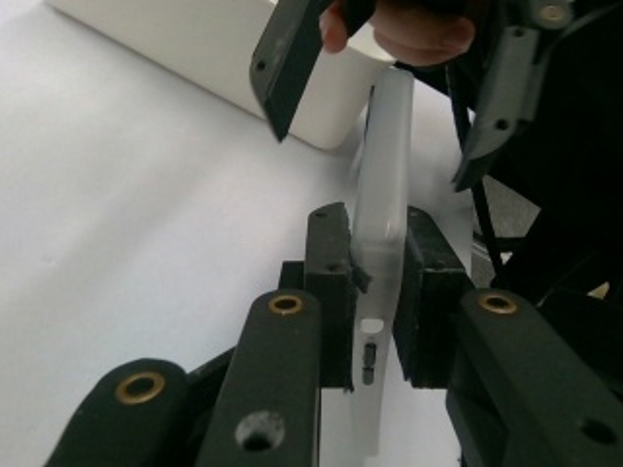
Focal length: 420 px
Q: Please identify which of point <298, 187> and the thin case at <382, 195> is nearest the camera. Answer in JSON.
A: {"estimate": "thin case at <382, 195>"}
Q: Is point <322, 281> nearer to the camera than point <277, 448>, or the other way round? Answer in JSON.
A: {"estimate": "point <277, 448>"}
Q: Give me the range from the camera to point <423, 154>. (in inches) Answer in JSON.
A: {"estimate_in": 15.9}
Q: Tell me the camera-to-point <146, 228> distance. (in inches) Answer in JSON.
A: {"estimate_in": 9.9}
